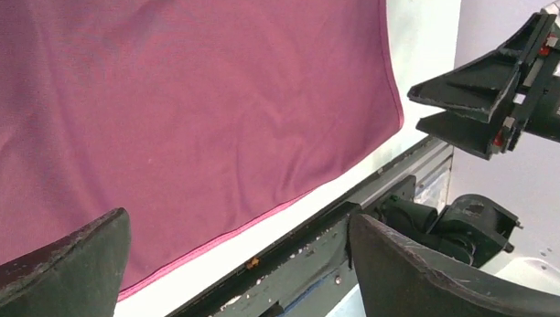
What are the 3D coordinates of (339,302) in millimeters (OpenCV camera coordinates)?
(75, 187, 509)

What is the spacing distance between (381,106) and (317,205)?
16.6 cm

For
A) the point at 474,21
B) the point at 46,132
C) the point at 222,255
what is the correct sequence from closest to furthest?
the point at 46,132 < the point at 222,255 < the point at 474,21

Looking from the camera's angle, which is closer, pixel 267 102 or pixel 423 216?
pixel 267 102

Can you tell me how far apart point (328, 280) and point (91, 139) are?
346mm

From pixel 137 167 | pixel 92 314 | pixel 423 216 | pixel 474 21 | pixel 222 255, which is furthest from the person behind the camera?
pixel 474 21

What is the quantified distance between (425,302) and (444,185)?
2.499ft

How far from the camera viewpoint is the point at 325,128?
41.4 cm

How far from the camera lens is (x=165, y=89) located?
25.0 cm

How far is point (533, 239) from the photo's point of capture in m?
0.764

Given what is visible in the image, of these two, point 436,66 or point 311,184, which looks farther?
point 436,66

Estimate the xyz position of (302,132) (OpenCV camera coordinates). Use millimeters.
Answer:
(20, -24, 383)

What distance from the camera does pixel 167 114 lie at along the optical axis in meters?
0.255

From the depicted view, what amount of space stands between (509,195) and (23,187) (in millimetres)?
807

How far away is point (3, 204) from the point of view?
184 millimetres

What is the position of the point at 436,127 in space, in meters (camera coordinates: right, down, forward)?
(0.179, -0.035, 0.472)

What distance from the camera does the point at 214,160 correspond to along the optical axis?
29.7 cm

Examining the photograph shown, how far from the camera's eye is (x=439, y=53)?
25.45 inches

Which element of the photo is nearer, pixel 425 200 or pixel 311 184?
pixel 311 184

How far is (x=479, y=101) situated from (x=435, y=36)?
0.916 feet

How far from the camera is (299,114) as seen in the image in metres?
0.374

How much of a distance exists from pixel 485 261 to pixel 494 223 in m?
0.049

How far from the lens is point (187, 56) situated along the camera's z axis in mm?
260
